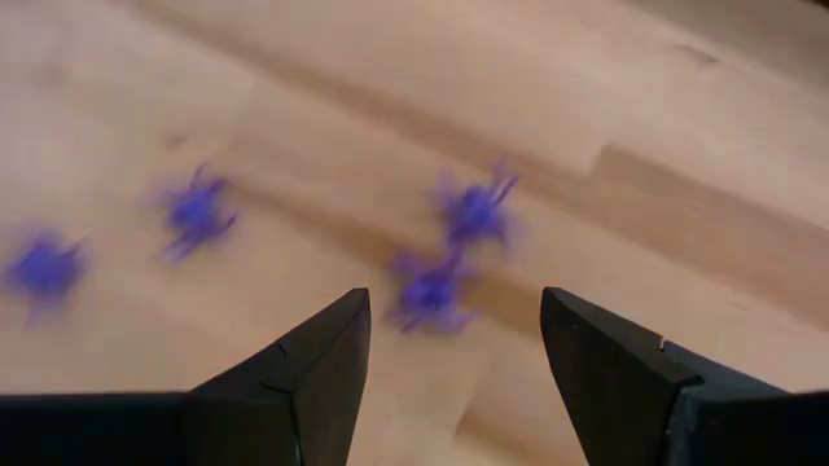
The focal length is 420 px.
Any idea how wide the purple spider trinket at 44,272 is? ~0.8 in.
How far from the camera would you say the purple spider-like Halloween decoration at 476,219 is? ~5.6 in.
